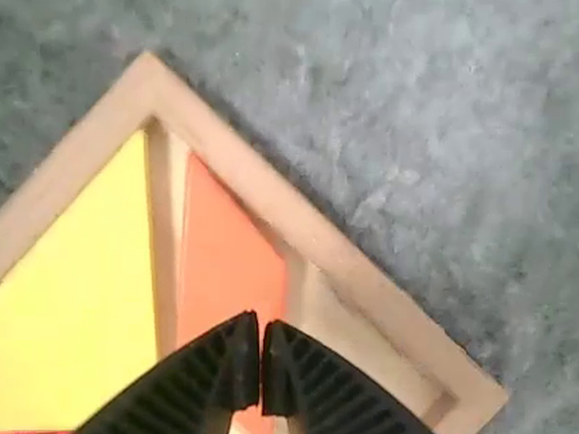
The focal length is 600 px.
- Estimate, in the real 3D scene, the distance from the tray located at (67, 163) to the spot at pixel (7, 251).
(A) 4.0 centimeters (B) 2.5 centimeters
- B
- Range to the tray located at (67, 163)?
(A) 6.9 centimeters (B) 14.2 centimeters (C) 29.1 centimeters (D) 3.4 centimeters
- B
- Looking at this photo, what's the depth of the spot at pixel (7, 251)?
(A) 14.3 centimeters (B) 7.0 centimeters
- A
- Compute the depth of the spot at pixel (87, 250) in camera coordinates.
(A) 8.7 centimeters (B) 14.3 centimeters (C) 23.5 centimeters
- B
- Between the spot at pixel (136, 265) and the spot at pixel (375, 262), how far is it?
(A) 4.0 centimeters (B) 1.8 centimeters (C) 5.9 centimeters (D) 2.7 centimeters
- C
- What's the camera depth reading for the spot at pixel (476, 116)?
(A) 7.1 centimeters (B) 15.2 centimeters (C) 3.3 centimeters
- B
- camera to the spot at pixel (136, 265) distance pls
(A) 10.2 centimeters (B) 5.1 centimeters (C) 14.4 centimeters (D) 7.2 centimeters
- C
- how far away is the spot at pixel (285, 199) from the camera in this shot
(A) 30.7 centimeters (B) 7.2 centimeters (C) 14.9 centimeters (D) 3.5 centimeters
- C
